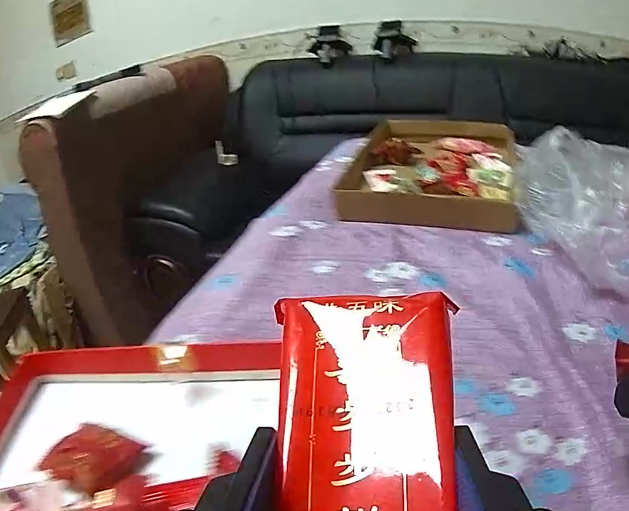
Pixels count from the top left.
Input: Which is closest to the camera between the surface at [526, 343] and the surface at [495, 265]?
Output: surface at [526, 343]
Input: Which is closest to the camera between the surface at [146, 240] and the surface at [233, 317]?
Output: surface at [233, 317]
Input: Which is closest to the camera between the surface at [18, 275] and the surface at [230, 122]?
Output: surface at [18, 275]
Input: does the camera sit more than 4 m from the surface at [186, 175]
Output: No
